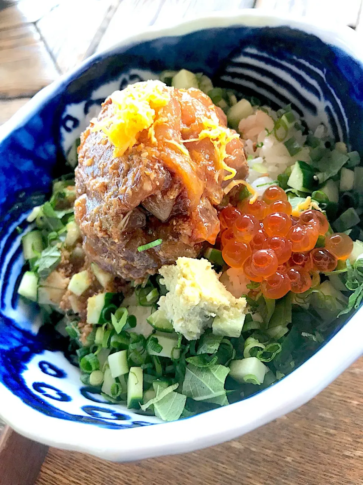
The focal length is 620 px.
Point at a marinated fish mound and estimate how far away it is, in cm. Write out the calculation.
Position in the image: (153, 177)
Edge pixels: (114, 273), (190, 88)
Size in pixels = sqrt((190 - 114)^2 + (273 - 88)^2) = 200 px
Real size: about 6.3 cm
Distance = focal length * real size / size in pixels = 620 * 6.3 / 200 = 19.5 cm
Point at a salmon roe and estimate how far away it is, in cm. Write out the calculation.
Position in the image: (280, 243)
Edge pixels: (221, 224), (346, 258)
Size in pixels = sqrt((346 - 221)^2 + (258 - 224)^2) = 130 px
Real size: about 4.0 cm
Distance = focal length * real size / size in pixels = 620 * 4.0 / 130 = 19.1 cm
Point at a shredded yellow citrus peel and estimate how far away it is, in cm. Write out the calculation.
Position in the image: (132, 113)
Edge pixels: (110, 141), (160, 81)
Size in pixels = sqrt((160 - 110)^2 + (141 - 81)^2) = 78 px
Real size: about 2.3 cm
Distance = focal length * real size / size in pixels = 620 * 2.3 / 78 = 18.3 cm
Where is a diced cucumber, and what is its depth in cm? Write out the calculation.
Position in the image: (134, 388)
Edge pixels: (133, 409), (135, 367)
Size in pixels = sqrt((135 - 133)^2 + (409 - 367)^2) = 42 px
Real size: about 1.3 cm
Distance = focal length * real size / size in pixels = 620 * 1.3 / 42 = 19.2 cm
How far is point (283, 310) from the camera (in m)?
0.194
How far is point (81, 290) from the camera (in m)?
0.220
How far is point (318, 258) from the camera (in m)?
0.191
